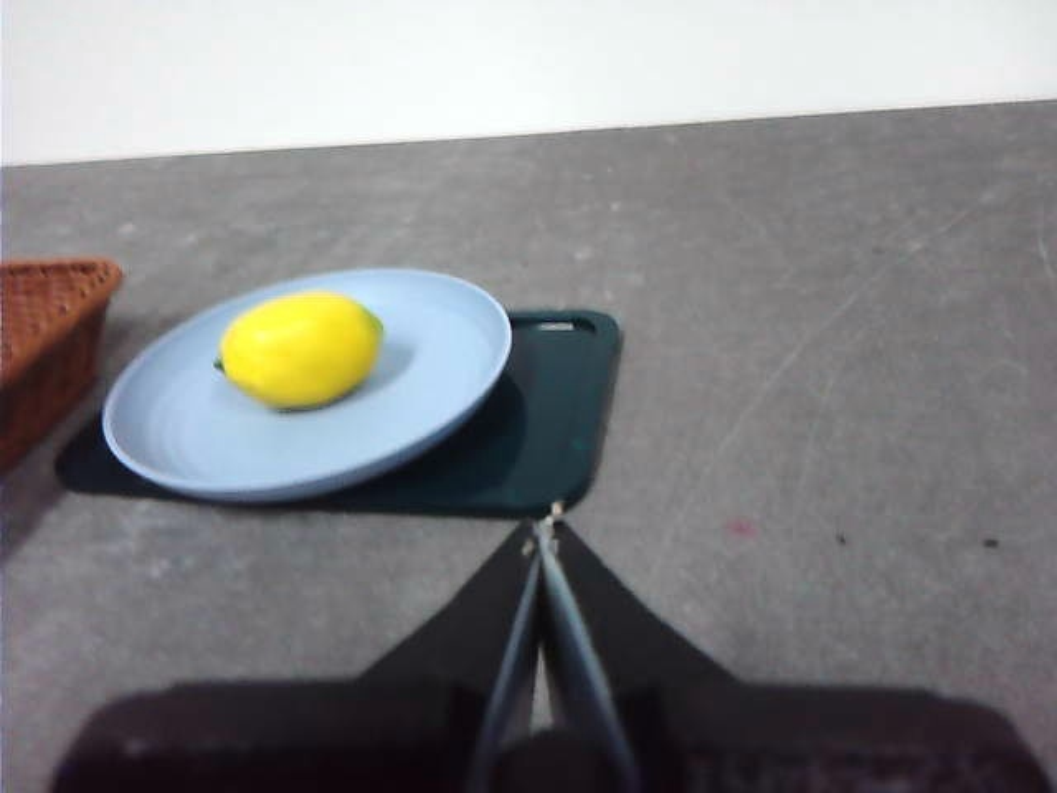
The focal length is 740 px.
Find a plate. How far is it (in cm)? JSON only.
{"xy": [431, 389], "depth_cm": 38.0}
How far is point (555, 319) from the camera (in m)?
0.431
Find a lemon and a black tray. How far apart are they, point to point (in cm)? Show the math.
Lemon: pixel (301, 347), depth ≈ 35.0 cm
Black tray: pixel (554, 415), depth ≈ 36.0 cm
Gap across the image ≈ 12.3 cm
Depth gap = 36.0 − 35.0 = 1.0 cm
Total distance = √(gap across the image² + depth gap²) = √(12.3² + 1.0²) = 12.3 cm
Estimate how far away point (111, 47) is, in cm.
75.7
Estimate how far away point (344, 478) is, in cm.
30.9
